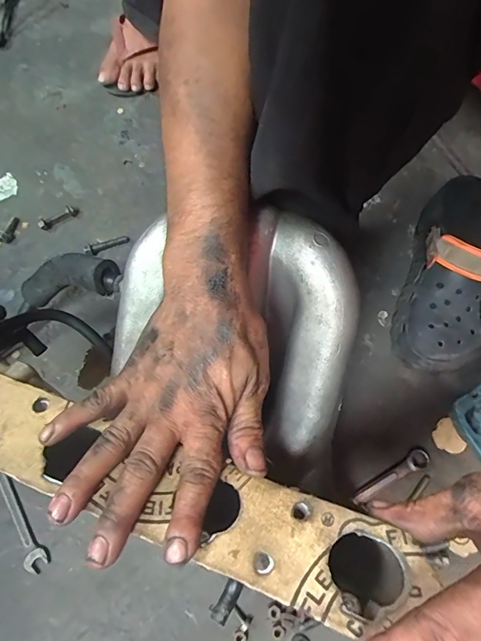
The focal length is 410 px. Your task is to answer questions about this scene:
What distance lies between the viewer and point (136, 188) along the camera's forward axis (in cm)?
60.5

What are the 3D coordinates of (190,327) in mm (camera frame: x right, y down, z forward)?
(-32, 5, 260)

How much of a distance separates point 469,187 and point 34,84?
2.165 feet

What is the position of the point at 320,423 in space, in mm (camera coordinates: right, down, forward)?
(65, 83, 328)

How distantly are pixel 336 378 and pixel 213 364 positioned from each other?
0.115 metres

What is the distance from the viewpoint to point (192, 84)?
0.274m

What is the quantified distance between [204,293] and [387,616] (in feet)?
0.649

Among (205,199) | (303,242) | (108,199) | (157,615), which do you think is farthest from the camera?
(108,199)

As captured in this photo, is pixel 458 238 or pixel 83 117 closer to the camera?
pixel 458 238

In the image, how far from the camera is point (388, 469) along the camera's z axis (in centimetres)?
47.0

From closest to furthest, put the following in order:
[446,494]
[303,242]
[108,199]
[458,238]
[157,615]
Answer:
[446,494] < [303,242] < [157,615] < [458,238] < [108,199]

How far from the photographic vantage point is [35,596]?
1.399 ft

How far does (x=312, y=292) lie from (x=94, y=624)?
409 mm

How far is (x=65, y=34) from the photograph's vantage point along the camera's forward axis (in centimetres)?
69.1

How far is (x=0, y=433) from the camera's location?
0.865 ft

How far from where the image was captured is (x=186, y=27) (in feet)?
0.892

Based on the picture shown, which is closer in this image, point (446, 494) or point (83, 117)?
point (446, 494)

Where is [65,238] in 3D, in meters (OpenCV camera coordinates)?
(-0.249, -0.116, 0.577)

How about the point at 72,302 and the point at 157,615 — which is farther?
the point at 72,302

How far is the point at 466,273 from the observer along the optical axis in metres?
0.468

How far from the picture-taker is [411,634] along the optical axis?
0.171 metres

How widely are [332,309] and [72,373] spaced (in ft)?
1.156

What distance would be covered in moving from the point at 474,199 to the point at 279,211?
0.291 meters
